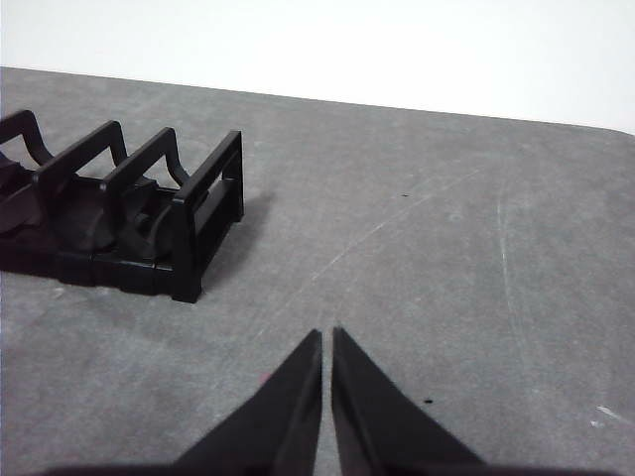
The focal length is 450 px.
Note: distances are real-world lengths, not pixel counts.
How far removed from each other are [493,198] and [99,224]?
36.1 cm

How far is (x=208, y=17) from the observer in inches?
25.27

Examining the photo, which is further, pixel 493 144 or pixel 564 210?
pixel 493 144

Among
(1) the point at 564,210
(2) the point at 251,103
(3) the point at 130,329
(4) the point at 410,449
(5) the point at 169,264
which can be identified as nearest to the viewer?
(4) the point at 410,449

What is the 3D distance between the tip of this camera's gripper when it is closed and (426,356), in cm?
16.9

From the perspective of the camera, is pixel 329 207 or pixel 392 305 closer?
pixel 392 305

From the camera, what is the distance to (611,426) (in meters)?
0.244

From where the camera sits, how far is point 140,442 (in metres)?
0.215

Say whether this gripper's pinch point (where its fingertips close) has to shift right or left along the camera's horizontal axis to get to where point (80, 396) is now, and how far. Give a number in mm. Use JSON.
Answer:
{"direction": "left", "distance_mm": 128}

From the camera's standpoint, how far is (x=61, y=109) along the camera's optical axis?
566mm

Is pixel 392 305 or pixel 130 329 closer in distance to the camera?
pixel 130 329

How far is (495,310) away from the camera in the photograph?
315mm

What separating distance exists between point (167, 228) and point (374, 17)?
0.458 meters

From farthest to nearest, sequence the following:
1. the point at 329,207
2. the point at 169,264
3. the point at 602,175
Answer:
1. the point at 602,175
2. the point at 329,207
3. the point at 169,264

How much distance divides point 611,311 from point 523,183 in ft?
0.668

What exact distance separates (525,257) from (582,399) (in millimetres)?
141

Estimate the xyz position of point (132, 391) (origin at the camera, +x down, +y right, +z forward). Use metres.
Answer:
(0.082, -0.102, 0.238)

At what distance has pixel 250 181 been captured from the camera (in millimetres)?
448

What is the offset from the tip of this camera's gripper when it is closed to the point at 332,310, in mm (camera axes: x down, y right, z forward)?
(21, 4, 179)

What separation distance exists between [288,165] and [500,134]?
12.78 inches

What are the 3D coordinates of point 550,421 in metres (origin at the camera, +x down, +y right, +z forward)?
(0.101, 0.122, 0.243)

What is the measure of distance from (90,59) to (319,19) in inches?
14.08

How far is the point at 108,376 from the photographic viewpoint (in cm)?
24.5

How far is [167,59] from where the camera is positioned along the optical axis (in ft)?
2.224

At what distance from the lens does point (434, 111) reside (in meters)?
0.687

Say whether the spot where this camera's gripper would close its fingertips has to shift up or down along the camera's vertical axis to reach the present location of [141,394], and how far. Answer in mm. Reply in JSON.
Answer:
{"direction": "down", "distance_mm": 54}

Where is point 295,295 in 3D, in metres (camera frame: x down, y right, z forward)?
(0.041, -0.021, 0.312)
